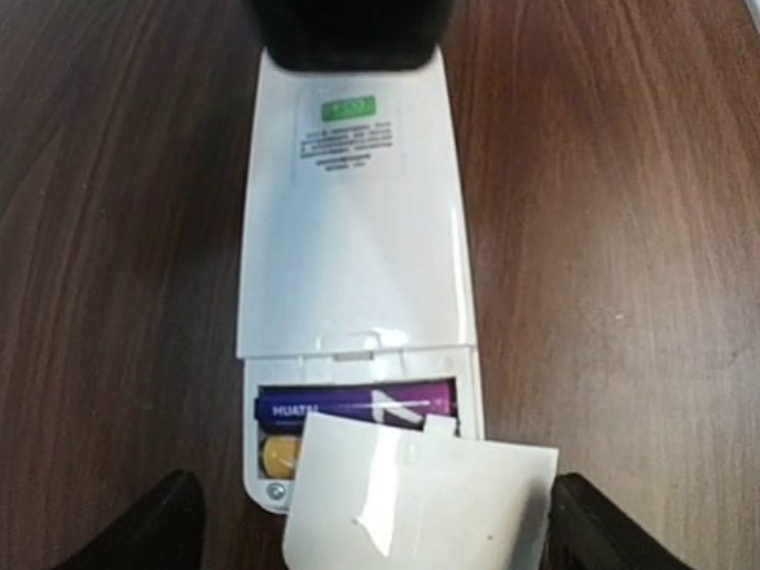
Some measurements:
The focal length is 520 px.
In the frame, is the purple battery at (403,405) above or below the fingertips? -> Above.
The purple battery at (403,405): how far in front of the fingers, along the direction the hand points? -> 1.8 cm.
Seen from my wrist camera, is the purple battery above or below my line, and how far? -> 1.0 cm up.
